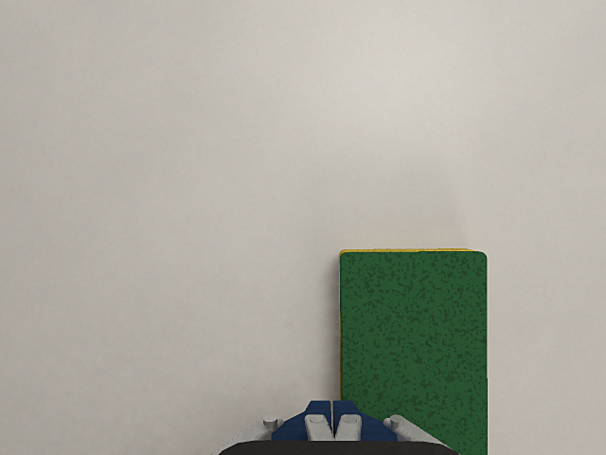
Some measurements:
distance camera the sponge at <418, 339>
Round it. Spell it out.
eight inches

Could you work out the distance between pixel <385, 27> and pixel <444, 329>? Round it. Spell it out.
seven inches

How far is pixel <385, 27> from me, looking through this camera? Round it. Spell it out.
nine inches

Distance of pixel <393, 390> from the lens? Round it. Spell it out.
eight inches

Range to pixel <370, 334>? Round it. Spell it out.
eight inches

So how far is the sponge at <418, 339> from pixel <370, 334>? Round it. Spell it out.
one inch

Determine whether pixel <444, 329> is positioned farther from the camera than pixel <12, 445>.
no

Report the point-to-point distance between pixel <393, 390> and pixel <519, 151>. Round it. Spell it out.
six inches

